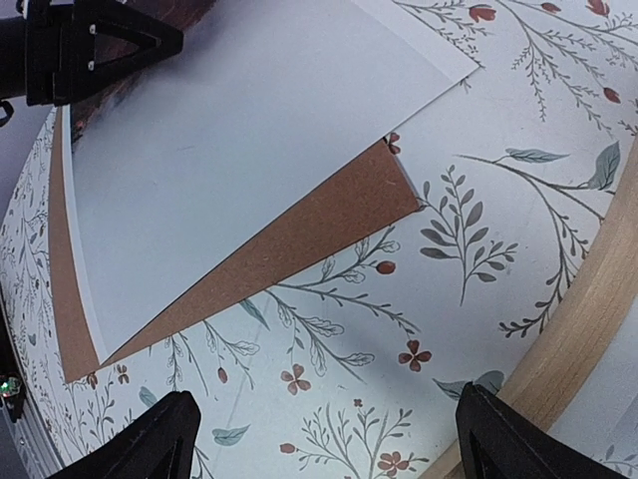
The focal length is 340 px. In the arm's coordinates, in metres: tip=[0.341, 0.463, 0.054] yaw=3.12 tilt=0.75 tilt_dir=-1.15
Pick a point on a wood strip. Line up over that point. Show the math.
Wood strip: at (565, 353)
Where the gripper would land: (364, 383)
Offset right in the image ≈ 0.077 m
Offset up in the image ≈ 0.011 m
Image right, in the arm's axes = (cos(yaw), sin(yaw)) = (cos(3.12), sin(3.12)) = (-1.000, 0.022)
Image up, in the arm's axes = (-sin(yaw), cos(yaw)) = (-0.022, -1.000)
Move = offset right * image right + offset up * image up = 0.077 * (-1.000, 0.022) + 0.011 * (-0.022, -1.000) = (-0.077, -0.009) m
New position = tip + move = (0.341, 0.463) + (-0.077, -0.009) = (0.264, 0.454) m
Distance to move = sqrt((-0.077)^2 + (-0.009)^2) = 0.078 m
Lined up before moving (within 0.02 m)? 0.078 >= 0.02, so no
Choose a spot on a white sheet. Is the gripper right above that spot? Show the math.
White sheet: at (280, 89)
Where the gripper would land: (364, 383)
Offset right in the image ≈ -0.038 m
Offset up in the image ≈ 0.151 m
Image right, in the arm's axes = (cos(yaw), sin(yaw)) = (cos(3.12), sin(3.12)) = (-1.000, 0.022)
Image up, in the arm's axes = (-sin(yaw), cos(yaw)) = (-0.022, -1.000)
Move = offset right * image right + offset up * image up = -0.038 * (-1.000, 0.022) + 0.151 * (-0.022, -1.000) = (0.035, -0.152) m
New position = tip + move = (0.341, 0.463) + (0.035, -0.152) = (0.376, 0.311) m
Distance to move = sqrt(0.035^2 + (-0.152)^2) = 0.156 m
Lined up (within 0.02 m)? 0.156 >= 0.02, so no
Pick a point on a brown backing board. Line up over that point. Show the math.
Brown backing board: at (369, 195)
Where the gripper would land: (364, 383)
Offset right in the image ≈ 0.005 m
Offset up in the image ≈ 0.081 m
Image right, in the arm's axes = (cos(yaw), sin(yaw)) = (cos(3.12), sin(3.12)) = (-1.000, 0.022)
Image up, in the arm's axes = (-sin(yaw), cos(yaw)) = (-0.022, -1.000)
Move = offset right * image right + offset up * image up = 0.005 * (-1.000, 0.022) + 0.081 * (-0.022, -1.000) = (-0.007, -0.081) m
New position = tip + move = (0.341, 0.463) + (-0.007, -0.081) = (0.334, 0.382) m
Distance to move = sqrt((-0.007)^2 + (-0.081)^2) = 0.081 m
Lined up before moving (within 0.02 m)? 0.081 >= 0.02, so no
